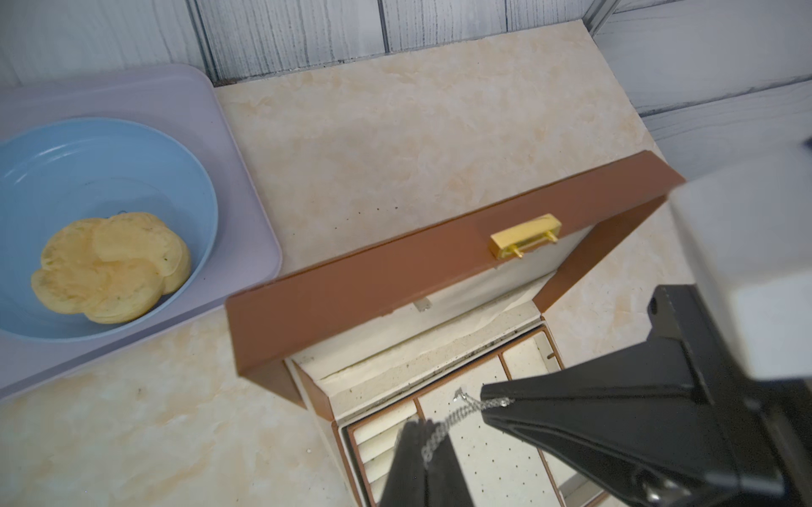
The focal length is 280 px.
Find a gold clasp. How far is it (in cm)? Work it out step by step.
Position in the image: (526, 237)
Edge pixels: (491, 251), (561, 226)
Size in pixels = √((561 - 491)² + (251 - 226)²) = 74 px
Physical size ≈ 3.3 cm
Depth = focal length × physical size / size in pixels = 280 × 3.3 / 74 = 12.5 cm
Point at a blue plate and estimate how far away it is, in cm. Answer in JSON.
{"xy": [101, 175], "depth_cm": 27.2}
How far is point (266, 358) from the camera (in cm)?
9.4
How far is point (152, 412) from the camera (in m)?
0.249
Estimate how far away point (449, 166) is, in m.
0.382
